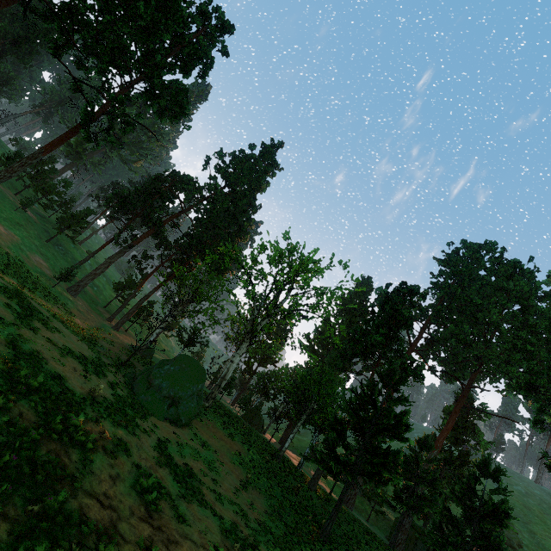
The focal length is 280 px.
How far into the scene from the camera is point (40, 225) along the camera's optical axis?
4753 cm

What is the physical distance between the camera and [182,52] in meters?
31.7

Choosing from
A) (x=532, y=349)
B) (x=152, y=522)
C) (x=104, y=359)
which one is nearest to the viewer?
(x=152, y=522)

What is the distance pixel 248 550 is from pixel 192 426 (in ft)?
39.7

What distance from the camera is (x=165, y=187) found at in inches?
1802

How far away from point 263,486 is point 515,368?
1334 inches

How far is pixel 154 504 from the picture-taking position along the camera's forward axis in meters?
10.8

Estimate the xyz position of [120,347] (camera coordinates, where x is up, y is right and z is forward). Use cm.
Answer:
(-845, -1816, 3238)

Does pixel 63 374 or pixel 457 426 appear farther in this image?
pixel 457 426

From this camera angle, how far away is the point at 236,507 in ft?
54.4

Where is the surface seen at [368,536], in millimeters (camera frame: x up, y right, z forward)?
(-22733, 8127, 23969)

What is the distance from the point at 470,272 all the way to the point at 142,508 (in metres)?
56.3

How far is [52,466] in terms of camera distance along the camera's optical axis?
8.54 m

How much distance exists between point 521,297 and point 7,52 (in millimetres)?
106905

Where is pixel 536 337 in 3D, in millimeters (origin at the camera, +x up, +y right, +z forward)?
(-8425, 35270, 37188)

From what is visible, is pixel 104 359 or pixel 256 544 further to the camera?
pixel 104 359

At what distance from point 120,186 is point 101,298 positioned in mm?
28554

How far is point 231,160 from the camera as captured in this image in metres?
45.2

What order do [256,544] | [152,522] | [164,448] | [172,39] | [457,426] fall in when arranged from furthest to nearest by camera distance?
[457,426] → [172,39] → [164,448] → [256,544] → [152,522]

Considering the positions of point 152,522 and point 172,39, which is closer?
point 152,522

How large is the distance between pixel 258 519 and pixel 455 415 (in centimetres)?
3558

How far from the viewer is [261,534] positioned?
15.7 metres

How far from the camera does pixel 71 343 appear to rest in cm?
1958
